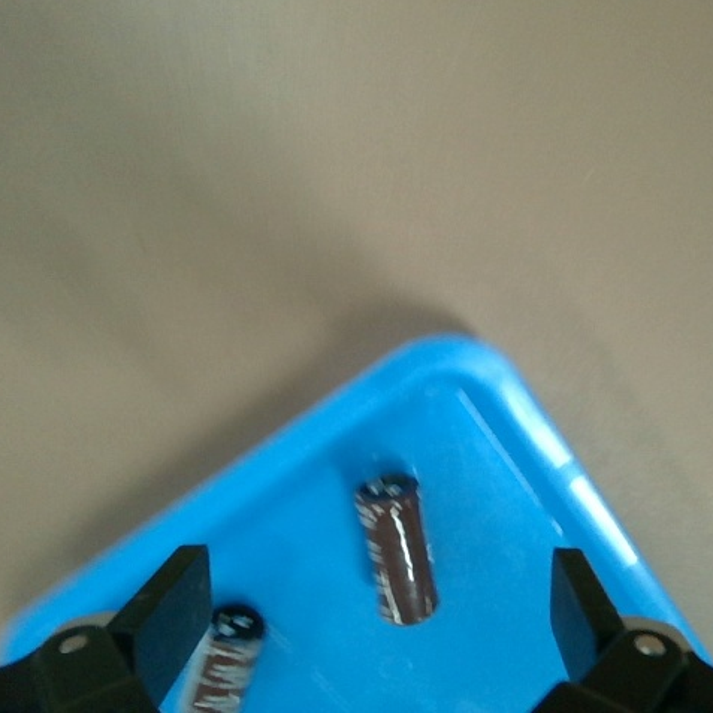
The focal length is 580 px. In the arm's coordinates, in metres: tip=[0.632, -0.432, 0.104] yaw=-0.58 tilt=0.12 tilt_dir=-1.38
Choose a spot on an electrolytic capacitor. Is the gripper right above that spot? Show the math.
Electrolytic capacitor: pixel (387, 499)
Going straight down, the gripper lands at: (375, 458)
Error right in the picture ≈ 0.005 m
Error up in the picture ≈ -0.011 m
Picture right, in the arm's axes = (cos(yaw), sin(yaw)) = (cos(-0.58), sin(-0.58)) = (0.836, -0.548)
Picture up, in the arm's axes = (-sin(yaw), cos(yaw)) = (0.548, 0.836)
Move = error right × picture right + error up × picture up = 0.005 × (0.836, -0.548) + (-0.011) × (0.548, 0.836) = (-0.002, -0.012) m
Target = tip + move = (0.632, -0.432) + (-0.002, -0.012) = (0.630, -0.444) m
Distance to move = √((-0.002)² + (-0.012)²) = 0.012 m
Lined up (within 0.02 m)? 0.012 < 0.02, so yes
